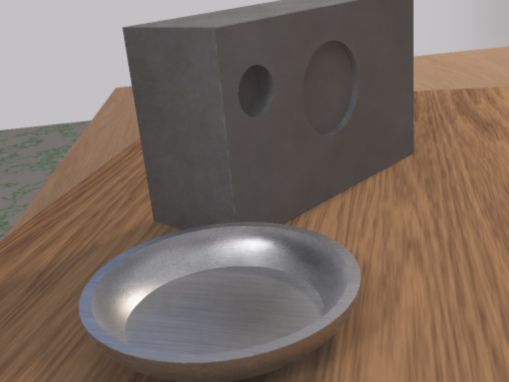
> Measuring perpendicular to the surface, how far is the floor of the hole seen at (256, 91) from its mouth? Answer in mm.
about 9 mm
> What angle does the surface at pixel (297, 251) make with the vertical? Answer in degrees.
about 34 degrees
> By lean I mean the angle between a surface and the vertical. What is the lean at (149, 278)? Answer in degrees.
about 45 degrees
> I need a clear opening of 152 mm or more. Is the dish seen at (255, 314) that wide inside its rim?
no
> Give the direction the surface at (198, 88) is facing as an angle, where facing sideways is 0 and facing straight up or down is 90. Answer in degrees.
about 0 degrees
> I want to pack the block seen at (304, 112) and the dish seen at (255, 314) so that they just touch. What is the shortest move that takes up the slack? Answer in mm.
about 12 mm
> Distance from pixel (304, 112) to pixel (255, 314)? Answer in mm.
about 112 mm
